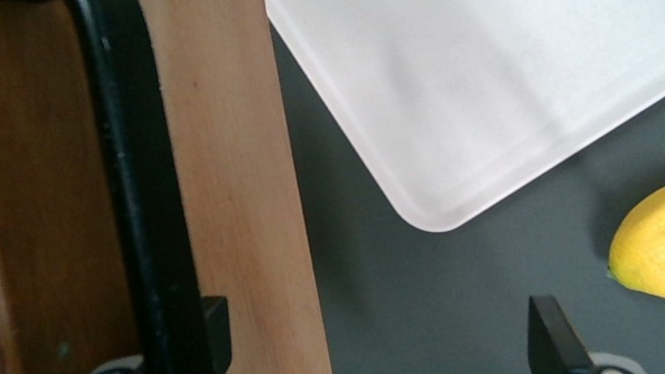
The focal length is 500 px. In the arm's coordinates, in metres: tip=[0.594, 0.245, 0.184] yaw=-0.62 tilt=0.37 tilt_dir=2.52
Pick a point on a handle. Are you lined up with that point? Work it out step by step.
Handle: pixel (128, 146)
Where the gripper would land: (501, 172)
Gap right in the picture ~ -0.022 m
Gap up in the picture ~ 0.058 m
Picture right, in the arm's axes = (cos(yaw), sin(yaw)) = (cos(-0.62), sin(-0.62)) = (0.814, -0.581)
Picture up, in the arm's axes = (-sin(yaw), cos(yaw)) = (0.581, 0.814)
Move = gap right * picture right + gap up * picture up = -0.022 * (0.814, -0.581) + 0.058 * (0.581, 0.814) = (0.016, 0.060) m
Goal = tip + move = (0.594, 0.245) + (0.016, 0.060) = (0.610, 0.305) m
Length of the move = sqrt(0.016**2 + 0.060**2) = 0.062 m
Lined up (within 0.02 m)? 0.062 >= 0.02, so no
